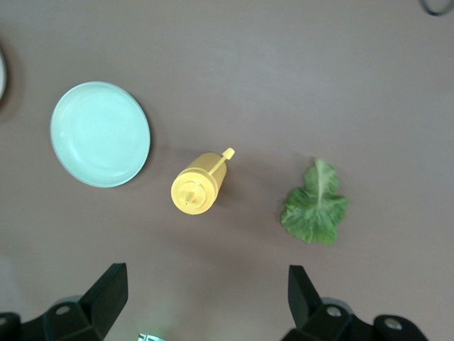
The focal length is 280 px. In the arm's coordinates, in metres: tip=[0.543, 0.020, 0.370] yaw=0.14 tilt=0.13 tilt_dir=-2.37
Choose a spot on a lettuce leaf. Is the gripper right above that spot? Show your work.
Lettuce leaf: pixel (313, 206)
Where the gripper would land: (242, 165)
Offset right in the picture ≈ 0.133 m
Offset up in the picture ≈ -0.070 m
Picture right, in the arm's axes = (cos(yaw), sin(yaw)) = (cos(0.14), sin(0.14)) = (0.990, 0.140)
Picture up, in the arm's axes = (-sin(yaw), cos(yaw)) = (-0.140, 0.990)
Move = offset right × picture right + offset up × picture up = 0.133 × (0.990, 0.140) + (-0.070) × (-0.140, 0.990) = (0.141, -0.051) m
Goal = tip + move = (0.543, 0.020) + (0.141, -0.051) = (0.684, -0.031) m
Distance to move = √(0.141² + (-0.051)²) = 0.150 m
Lined up (within 0.02 m)? 0.150 ≥ 0.02, so no
